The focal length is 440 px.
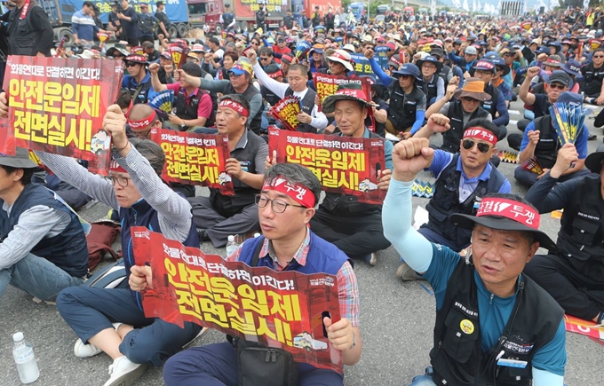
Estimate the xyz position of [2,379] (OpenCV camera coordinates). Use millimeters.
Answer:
(-2045, 1272, 2984)

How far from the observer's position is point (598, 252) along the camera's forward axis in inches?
130

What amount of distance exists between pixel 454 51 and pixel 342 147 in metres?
13.2

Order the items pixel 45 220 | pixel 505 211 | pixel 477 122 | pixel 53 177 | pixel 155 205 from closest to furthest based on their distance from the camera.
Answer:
pixel 505 211, pixel 155 205, pixel 45 220, pixel 477 122, pixel 53 177

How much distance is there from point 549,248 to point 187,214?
84.7 inches

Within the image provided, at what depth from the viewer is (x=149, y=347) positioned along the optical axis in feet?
9.24

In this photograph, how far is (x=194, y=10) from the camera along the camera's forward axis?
26.8 m

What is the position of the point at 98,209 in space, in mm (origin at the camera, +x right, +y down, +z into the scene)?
(-2666, 221, 5723)

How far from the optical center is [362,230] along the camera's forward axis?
4.43 meters

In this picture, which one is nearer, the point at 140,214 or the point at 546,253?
the point at 140,214

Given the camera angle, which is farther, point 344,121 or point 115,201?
point 344,121

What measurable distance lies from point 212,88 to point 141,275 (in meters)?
5.38

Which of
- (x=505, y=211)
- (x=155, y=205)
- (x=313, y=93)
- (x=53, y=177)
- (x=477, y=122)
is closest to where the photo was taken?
(x=505, y=211)

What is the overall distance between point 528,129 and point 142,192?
5152 mm

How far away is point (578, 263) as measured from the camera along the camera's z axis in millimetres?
3467

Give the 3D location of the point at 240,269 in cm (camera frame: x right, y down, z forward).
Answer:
(-31, 38, 216)

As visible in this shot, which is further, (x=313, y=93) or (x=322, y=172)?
(x=313, y=93)

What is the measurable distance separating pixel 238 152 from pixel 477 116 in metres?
3.41

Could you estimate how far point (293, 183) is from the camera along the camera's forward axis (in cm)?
241

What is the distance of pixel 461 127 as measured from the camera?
6191 mm

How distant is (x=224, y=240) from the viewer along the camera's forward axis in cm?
475

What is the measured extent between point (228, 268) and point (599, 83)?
12330 millimetres

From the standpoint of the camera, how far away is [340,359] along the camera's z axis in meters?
2.07
